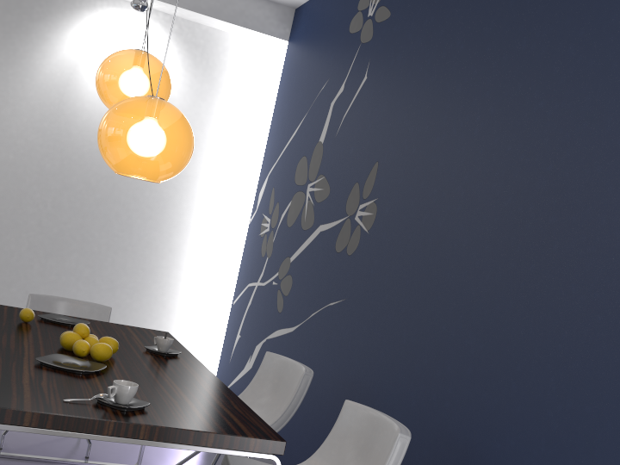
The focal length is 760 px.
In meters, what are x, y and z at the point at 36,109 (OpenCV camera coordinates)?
(-2.28, -1.02, 6.32)

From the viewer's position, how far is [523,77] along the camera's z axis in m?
3.34

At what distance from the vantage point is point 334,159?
17.0 feet

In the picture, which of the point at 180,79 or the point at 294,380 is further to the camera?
the point at 180,79

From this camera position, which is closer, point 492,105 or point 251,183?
point 492,105

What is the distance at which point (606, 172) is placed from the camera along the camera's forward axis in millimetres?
2750

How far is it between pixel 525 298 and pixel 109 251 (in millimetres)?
4404

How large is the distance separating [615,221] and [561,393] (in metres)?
0.63

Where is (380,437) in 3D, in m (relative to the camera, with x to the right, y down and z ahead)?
(0.28, 0.81, 3.07)

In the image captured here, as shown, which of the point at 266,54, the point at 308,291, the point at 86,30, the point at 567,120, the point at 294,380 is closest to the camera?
the point at 567,120

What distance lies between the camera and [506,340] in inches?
121

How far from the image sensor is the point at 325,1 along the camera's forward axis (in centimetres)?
606

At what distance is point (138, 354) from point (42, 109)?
3609 millimetres

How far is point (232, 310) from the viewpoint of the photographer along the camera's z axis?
261 inches

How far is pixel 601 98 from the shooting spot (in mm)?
2850

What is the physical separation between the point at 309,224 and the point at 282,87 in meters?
1.77

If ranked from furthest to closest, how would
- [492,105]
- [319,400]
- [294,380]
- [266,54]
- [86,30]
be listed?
1. [266,54]
2. [86,30]
3. [319,400]
4. [294,380]
5. [492,105]

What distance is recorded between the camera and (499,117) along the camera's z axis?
3445mm

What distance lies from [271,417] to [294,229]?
194 centimetres

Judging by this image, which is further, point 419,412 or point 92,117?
point 92,117

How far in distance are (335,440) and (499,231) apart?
3.71 ft

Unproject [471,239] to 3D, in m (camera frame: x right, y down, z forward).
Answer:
(0.73, 0.03, 3.46)

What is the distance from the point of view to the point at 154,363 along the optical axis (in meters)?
3.30
